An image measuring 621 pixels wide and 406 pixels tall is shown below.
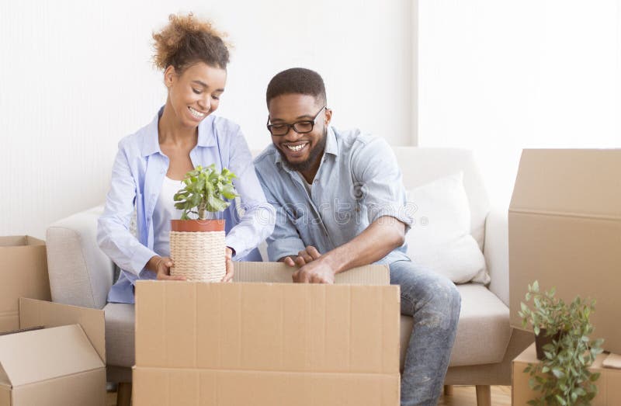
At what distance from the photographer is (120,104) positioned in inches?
99.6

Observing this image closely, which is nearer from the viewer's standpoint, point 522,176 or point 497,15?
point 522,176

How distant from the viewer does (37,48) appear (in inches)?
96.9

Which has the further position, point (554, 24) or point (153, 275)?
point (554, 24)

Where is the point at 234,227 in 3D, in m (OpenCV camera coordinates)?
(-0.20, 0.07, 1.76)

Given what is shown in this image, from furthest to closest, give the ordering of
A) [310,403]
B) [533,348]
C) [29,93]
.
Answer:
1. [29,93]
2. [533,348]
3. [310,403]

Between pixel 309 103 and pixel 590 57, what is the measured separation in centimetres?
135

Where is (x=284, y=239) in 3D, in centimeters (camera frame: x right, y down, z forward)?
(-8, 11, 193)

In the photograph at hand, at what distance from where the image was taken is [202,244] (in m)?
1.38

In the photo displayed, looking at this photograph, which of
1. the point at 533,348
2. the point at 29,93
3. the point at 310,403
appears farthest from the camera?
the point at 29,93

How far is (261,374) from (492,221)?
4.51 feet

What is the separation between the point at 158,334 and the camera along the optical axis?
1138mm

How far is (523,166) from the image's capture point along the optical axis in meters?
1.57

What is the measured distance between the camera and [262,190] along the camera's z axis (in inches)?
78.0

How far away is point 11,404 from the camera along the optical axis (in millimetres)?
1521

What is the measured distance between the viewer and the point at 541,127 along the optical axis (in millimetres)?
2646

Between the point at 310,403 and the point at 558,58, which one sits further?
the point at 558,58

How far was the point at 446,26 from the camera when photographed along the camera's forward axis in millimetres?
2613

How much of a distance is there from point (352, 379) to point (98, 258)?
1067 mm

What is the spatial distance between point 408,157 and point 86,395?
1339 millimetres

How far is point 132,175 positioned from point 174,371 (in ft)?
2.84

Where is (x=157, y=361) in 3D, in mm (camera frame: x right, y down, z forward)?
(-261, 269, 1137)

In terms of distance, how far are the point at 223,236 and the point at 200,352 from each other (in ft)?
1.19
